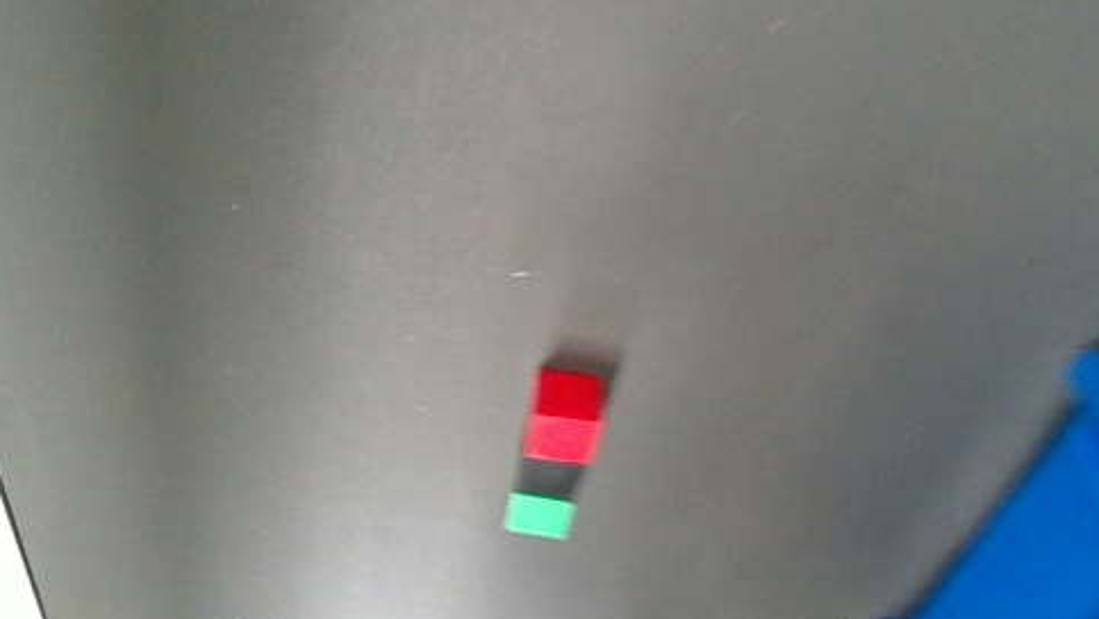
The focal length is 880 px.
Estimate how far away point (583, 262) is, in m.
0.433
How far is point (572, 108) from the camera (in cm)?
37.9
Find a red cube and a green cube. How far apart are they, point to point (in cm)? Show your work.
Red cube: at (565, 424), depth ~ 46.0 cm
Green cube: at (540, 515), depth ~ 55.1 cm
Offset across the image ~ 6.7 cm
Depth offset = 55.1 - 46.0 = 9.1 cm
Straight-line distance = sqrt(offset across the image**2 + depth offset**2) = sqrt(6.7**2 + 9.1**2) = 11.3 cm
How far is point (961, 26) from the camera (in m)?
0.348
